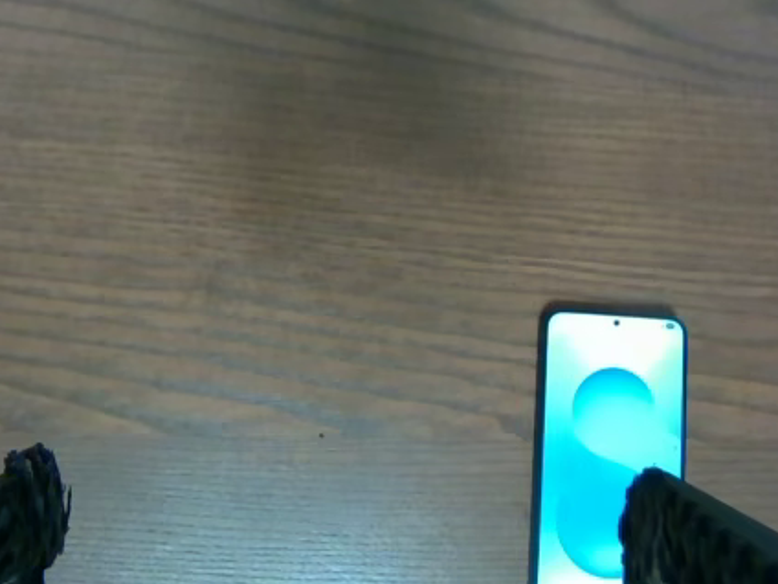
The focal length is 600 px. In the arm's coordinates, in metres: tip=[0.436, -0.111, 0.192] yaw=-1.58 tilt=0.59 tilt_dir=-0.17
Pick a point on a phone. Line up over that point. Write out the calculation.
Phone: at (610, 415)
Where the gripper would land: (298, 412)
Offset right in the picture ≈ 0.155 m
Offset up in the picture ≈ -0.001 m
Picture right, in the arm's axes = (cos(yaw), sin(yaw)) = (cos(-1.58), sin(-1.58)) = (-0.009, -1.000)
Picture up, in the arm's axes = (-sin(yaw), cos(yaw)) = (1.000, -0.009)
Move = offset right · picture right + offset up · picture up = 0.155 · (-0.009, -1.000) + (-0.001) · (1.000, -0.009) = (-0.002, -0.155) m
Goal = tip + move = (0.436, -0.111) + (-0.002, -0.155) = (0.434, -0.266) m
Distance to move = √((-0.002)² + (-0.155)²) = 0.155 m
Lined up to begin with (within 0.02 m)? 0.155 ≥ 0.02, so no
